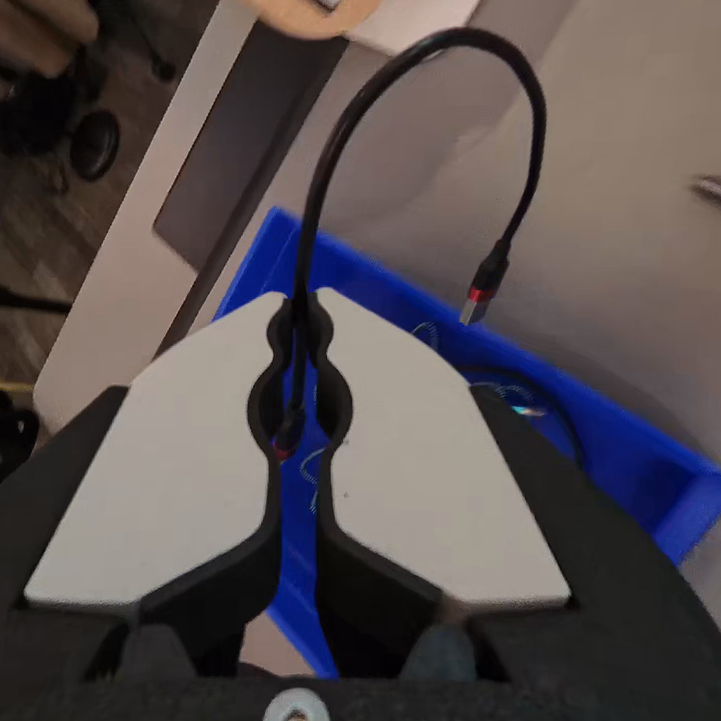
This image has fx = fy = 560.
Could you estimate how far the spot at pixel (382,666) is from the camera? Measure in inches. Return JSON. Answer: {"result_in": 13.3}
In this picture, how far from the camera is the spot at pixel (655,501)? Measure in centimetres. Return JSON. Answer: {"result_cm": 34.3}
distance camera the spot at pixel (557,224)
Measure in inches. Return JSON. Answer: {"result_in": 14.8}
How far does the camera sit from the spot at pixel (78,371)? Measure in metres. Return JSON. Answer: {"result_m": 0.610}
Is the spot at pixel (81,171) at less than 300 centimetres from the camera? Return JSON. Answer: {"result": true}
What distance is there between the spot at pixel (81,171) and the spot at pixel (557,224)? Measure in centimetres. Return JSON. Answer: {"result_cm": 186.5}
